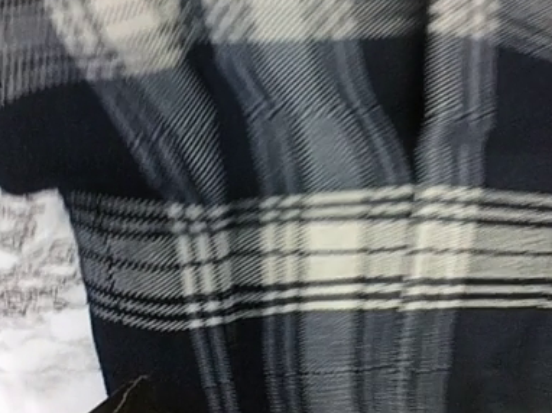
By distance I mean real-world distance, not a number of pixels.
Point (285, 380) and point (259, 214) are 5.1 cm apart.
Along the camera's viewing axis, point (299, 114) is 12.7 cm out.
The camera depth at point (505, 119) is 12.7 cm.
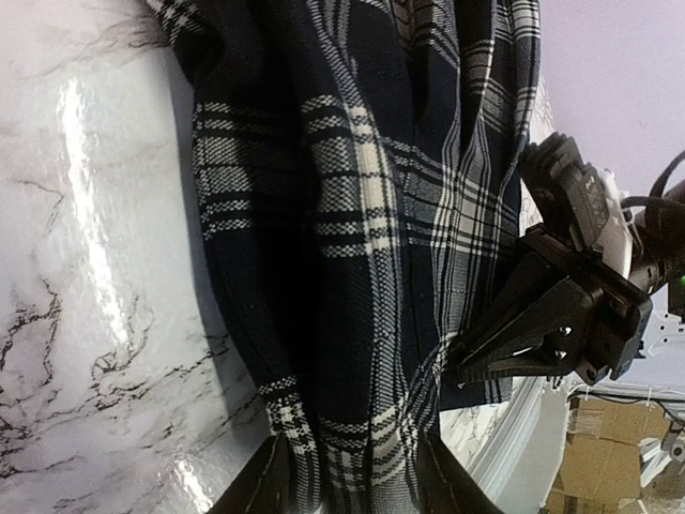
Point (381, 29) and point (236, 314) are 10.2 cm apart.
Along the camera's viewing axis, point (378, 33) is 10.4 cm out.
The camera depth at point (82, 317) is 7.9 cm.
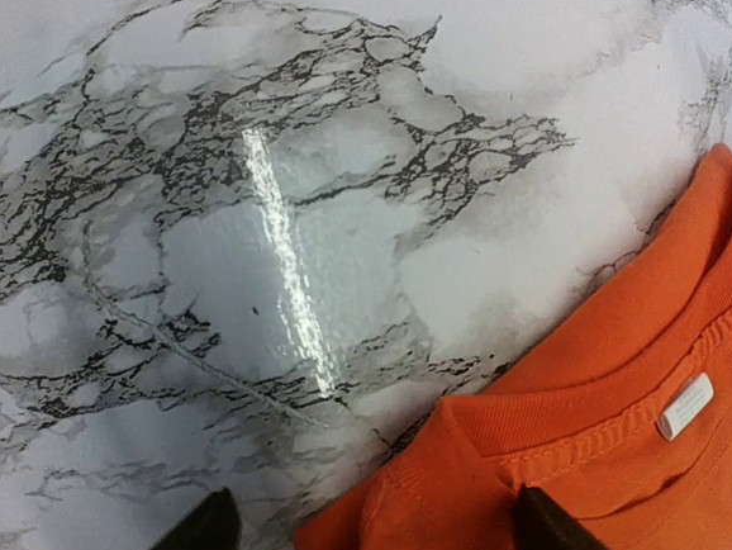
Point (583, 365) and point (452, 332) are 3.7 cm apart.
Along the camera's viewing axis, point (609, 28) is 13.4 cm out.
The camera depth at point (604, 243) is 12.7 cm.
